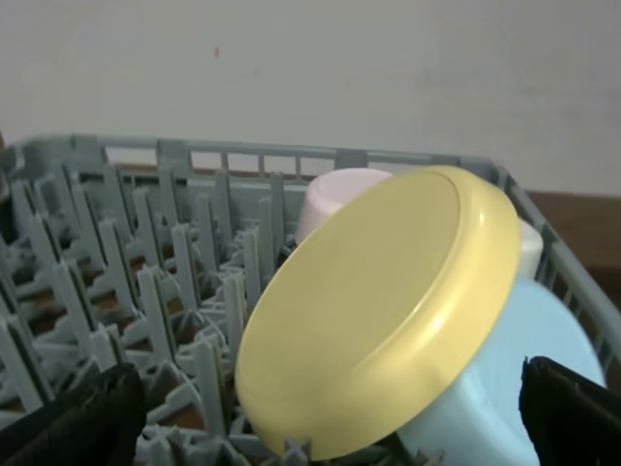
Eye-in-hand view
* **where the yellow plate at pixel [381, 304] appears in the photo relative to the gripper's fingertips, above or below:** above
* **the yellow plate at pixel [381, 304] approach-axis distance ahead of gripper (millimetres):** 80
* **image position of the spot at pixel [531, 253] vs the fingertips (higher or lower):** higher
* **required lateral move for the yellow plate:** right
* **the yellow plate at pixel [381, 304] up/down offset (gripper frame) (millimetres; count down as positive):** 35
